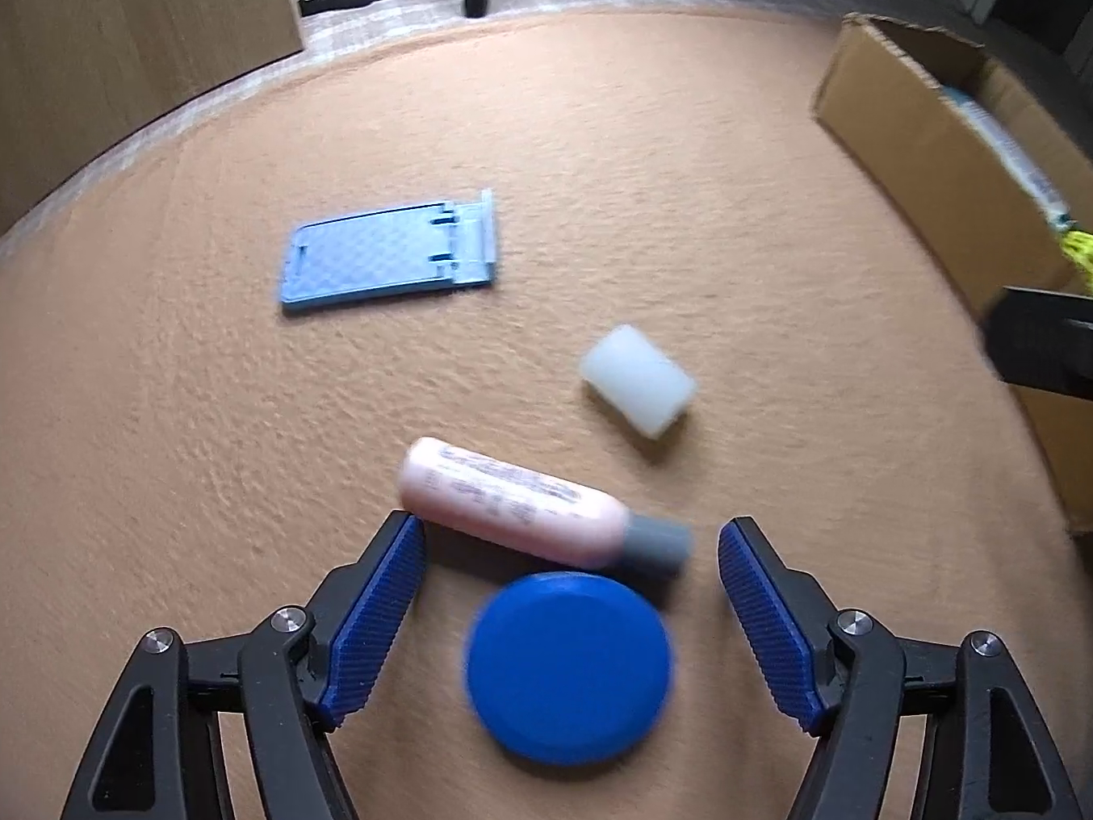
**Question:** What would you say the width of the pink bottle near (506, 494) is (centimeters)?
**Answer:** Just about 2.0 cm.

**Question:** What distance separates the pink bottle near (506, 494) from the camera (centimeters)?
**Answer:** I'd say 11.5 cm.

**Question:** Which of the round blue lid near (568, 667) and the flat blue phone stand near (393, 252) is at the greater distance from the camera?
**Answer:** It's the flat blue phone stand.

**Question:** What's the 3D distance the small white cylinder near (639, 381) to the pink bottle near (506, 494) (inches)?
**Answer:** It's about 1.9 in.

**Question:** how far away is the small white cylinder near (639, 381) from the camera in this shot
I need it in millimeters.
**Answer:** Close to 135 mm.

